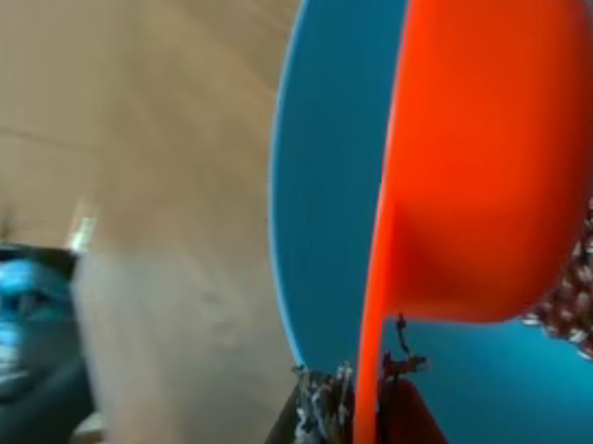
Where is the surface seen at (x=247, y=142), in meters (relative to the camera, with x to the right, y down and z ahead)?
(-0.035, -0.059, 0.522)

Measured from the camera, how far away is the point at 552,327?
19.1cm

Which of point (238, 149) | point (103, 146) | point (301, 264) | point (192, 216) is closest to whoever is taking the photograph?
point (301, 264)

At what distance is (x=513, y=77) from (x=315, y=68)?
140 mm

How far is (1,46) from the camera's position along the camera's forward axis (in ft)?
2.88

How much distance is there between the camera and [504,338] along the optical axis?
201 millimetres

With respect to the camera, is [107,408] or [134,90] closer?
[107,408]

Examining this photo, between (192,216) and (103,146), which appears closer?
(192,216)

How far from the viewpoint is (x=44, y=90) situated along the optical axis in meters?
0.93

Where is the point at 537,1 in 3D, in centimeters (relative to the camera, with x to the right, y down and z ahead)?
(3.3, -3.0, 9.2)

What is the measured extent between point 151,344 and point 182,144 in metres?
0.18

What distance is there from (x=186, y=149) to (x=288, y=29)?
0.663 feet

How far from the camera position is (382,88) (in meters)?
0.23

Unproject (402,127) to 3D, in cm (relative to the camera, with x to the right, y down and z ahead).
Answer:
(1.4, -1.2, 9.2)

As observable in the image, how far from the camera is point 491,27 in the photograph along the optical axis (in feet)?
0.30

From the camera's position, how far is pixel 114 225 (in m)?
0.86

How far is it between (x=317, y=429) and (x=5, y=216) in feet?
3.29

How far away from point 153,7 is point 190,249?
0.36 metres

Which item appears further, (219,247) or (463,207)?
(219,247)

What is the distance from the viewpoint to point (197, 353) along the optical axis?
1.841ft

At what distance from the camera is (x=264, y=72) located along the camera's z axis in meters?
0.51

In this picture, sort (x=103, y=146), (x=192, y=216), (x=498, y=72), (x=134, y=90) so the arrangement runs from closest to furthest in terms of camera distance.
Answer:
(x=498, y=72), (x=192, y=216), (x=134, y=90), (x=103, y=146)

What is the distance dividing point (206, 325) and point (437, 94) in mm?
481
